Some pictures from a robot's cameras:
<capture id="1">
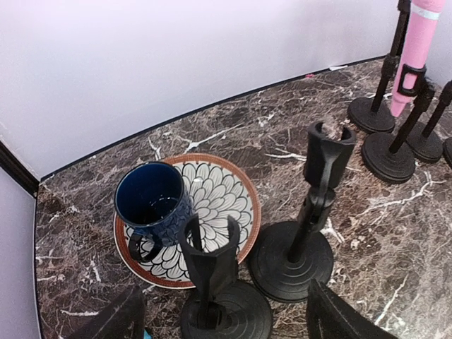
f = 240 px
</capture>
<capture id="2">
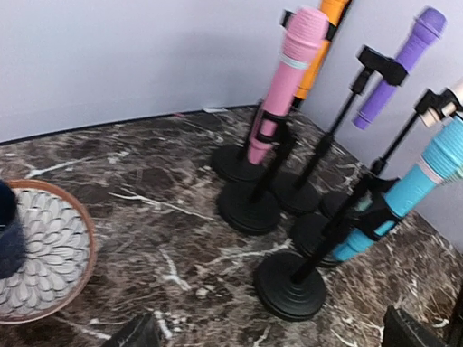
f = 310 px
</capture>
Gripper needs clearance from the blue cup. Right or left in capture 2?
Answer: right
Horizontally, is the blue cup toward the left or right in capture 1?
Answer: left
